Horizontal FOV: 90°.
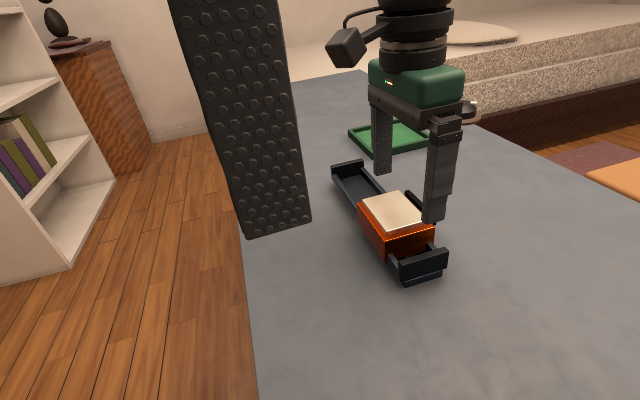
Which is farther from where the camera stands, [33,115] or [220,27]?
[33,115]

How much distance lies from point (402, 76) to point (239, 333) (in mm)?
1130

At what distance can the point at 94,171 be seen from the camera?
2264mm

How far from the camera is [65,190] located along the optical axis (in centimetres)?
227.1

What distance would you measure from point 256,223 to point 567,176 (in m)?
0.59

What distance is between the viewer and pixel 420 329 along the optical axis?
0.33 meters

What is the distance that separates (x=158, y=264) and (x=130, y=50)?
193.2cm

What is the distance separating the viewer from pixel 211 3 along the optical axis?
7.2cm

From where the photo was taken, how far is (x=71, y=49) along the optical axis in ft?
6.76

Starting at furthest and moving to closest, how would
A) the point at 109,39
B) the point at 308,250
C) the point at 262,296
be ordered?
the point at 109,39 > the point at 308,250 > the point at 262,296

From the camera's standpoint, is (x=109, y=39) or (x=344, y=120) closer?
(x=344, y=120)

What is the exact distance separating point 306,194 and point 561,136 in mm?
2435

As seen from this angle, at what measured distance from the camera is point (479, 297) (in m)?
0.35

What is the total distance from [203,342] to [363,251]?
984mm

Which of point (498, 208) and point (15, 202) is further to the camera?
point (15, 202)

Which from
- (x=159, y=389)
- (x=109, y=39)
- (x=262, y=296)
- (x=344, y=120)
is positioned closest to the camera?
(x=262, y=296)

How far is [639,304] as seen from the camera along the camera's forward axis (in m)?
0.32

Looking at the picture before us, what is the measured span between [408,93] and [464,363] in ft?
0.83

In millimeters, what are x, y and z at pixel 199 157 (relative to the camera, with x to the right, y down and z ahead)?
(-952, -336, 2540)

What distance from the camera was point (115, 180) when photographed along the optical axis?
7.677 ft

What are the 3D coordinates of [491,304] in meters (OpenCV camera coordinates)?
(0.183, 0.112, 0.343)

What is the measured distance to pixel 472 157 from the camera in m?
0.61

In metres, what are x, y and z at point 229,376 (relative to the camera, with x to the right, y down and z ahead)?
(-0.296, 0.577, 1.050)
